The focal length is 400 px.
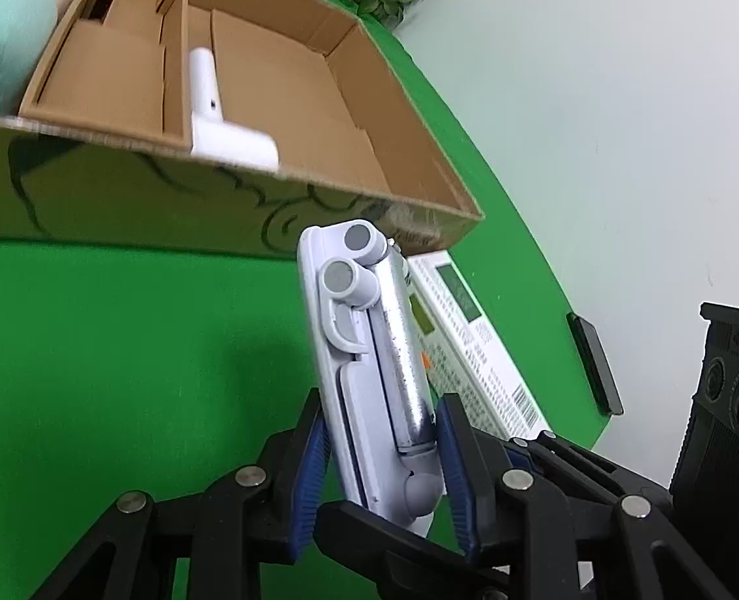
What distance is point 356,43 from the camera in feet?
1.369

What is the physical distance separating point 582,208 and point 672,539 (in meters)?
0.699

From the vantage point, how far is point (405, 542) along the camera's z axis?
0.082 meters

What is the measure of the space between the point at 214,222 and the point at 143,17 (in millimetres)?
192

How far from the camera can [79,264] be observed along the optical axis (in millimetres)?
152

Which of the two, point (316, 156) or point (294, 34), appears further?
point (294, 34)

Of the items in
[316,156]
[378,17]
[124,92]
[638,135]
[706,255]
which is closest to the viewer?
[124,92]

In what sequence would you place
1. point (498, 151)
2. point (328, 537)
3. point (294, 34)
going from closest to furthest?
point (328, 537)
point (294, 34)
point (498, 151)

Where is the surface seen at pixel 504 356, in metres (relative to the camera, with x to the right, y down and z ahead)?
(0.102, 0.044, 0.292)

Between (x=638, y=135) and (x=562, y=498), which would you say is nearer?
(x=562, y=498)

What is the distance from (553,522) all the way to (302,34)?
0.524 meters

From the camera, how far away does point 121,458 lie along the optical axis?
128 mm

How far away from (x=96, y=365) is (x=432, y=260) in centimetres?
23.0

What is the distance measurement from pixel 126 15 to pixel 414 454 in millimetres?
318

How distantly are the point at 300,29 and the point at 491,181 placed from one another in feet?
1.445

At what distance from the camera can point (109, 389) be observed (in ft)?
0.455

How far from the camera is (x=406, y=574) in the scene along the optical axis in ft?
0.253

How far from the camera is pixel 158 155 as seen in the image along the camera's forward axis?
0.417ft

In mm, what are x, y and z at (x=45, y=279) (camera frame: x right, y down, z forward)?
(-145, -9, 136)

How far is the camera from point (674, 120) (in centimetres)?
49.2

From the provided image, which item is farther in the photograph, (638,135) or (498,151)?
(498,151)

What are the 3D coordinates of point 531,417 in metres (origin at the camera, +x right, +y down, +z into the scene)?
(0.121, 0.089, 0.275)

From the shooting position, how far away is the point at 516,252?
22.37 inches
